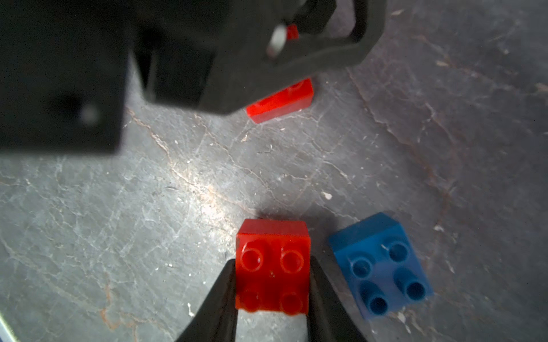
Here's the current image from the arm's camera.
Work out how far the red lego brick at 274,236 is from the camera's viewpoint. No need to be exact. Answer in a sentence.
The distance between the camera and the red lego brick at 274,236 comes out to 84mm.

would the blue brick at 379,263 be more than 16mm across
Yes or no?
yes

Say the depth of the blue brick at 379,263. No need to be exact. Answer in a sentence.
Relative to the camera, the blue brick at 379,263 sits at a depth of 85mm.

